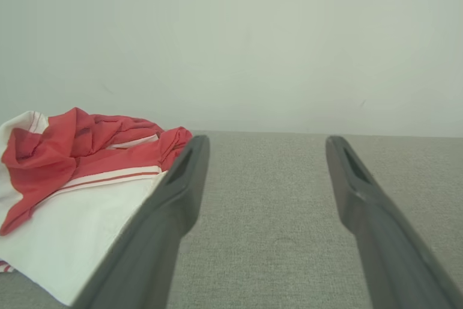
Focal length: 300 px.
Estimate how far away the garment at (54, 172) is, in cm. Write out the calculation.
True size ~ 13.6 cm
Edges: (48, 117), (66, 262)
Apparent size = sqrt((66 - 48)**2 + (262 - 117)**2) = 146 px
Distance from the camera = focal length * true size / apparent size = 300 * 13.6 / 146 = 27.9 cm
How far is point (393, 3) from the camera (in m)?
0.584
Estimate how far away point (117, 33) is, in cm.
60.7
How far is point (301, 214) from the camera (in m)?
0.303
